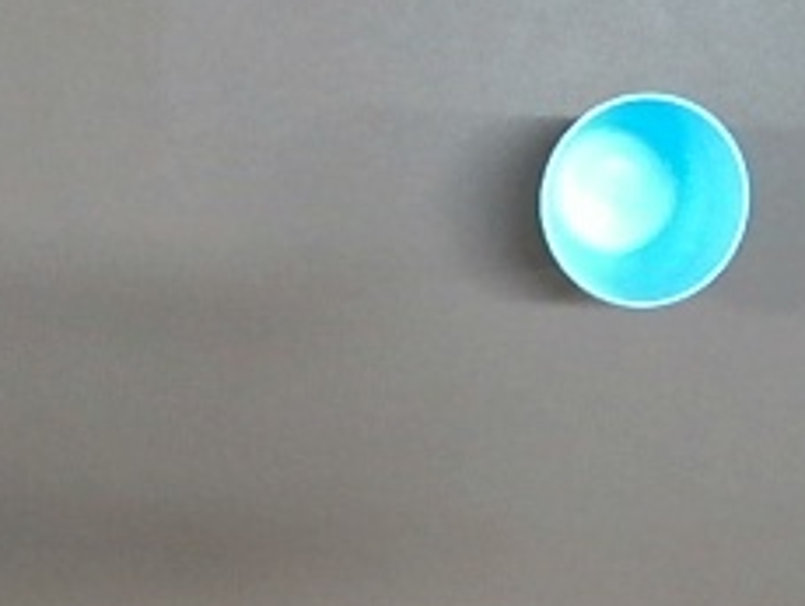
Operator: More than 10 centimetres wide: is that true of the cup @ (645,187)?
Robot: No
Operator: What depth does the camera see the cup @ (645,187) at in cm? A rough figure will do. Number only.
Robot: 56
